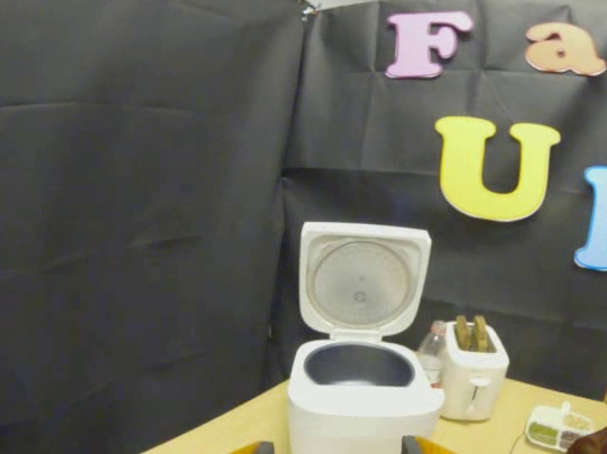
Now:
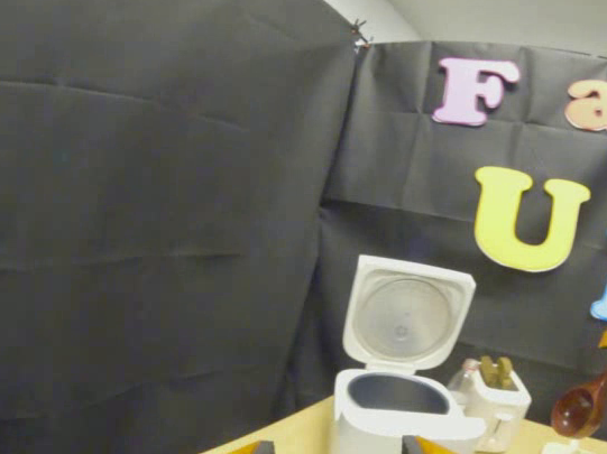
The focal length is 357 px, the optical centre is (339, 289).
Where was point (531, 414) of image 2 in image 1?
[513, 375]
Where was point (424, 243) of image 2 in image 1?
[389, 201]
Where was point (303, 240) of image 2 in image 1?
[266, 212]
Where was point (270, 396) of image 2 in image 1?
[255, 372]
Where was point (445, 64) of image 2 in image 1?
[394, 20]
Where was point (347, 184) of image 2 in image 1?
[305, 150]
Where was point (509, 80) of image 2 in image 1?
[462, 29]
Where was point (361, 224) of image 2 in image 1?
[324, 188]
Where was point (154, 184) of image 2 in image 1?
[100, 179]
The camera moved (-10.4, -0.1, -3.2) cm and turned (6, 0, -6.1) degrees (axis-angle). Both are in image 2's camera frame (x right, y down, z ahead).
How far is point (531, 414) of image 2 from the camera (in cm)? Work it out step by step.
Match in image 1: (513, 375)
Lens distortion: too large to triangulate
Depth by eye ≈ 102.4 cm
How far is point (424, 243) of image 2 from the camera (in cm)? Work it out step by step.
Match in image 1: (389, 201)
Lens distortion: too large to triangulate
Depth by eye ≈ 121.4 cm
